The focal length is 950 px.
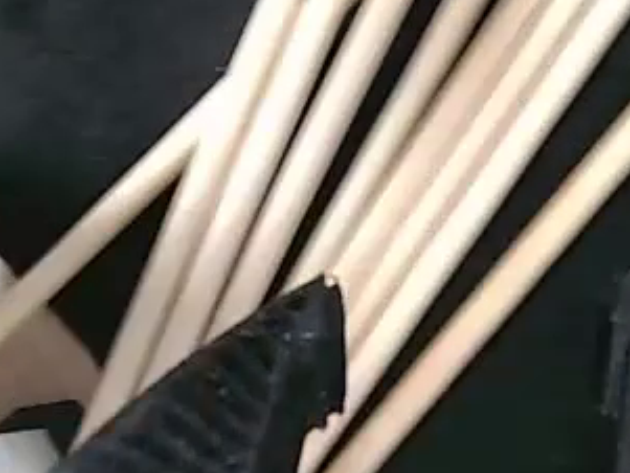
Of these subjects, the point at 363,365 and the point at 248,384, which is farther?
the point at 363,365

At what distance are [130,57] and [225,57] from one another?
0.019m

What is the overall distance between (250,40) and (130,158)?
3.2cm

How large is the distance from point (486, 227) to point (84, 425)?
79 millimetres

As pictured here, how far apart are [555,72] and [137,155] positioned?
0.080 m

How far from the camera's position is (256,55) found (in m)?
0.172

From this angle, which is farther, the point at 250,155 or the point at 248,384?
the point at 250,155

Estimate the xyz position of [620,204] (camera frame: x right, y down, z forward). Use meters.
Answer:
(0.052, -0.005, 0.157)

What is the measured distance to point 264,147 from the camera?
0.170 meters

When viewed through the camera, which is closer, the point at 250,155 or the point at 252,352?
the point at 252,352

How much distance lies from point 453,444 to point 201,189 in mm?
62

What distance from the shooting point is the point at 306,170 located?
17.1cm

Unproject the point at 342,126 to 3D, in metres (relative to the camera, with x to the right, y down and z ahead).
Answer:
(0.005, -0.020, 0.172)

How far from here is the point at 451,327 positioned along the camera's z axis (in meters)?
0.162

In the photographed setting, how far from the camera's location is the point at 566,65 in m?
0.161

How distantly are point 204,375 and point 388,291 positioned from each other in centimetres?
5.9

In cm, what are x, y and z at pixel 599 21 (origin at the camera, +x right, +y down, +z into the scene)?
(4.9, -3.7, 16.0)

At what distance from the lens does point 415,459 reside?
163 mm

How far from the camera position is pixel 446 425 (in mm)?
162

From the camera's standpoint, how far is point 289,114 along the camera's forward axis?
171 mm

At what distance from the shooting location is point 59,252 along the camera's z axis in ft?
0.590
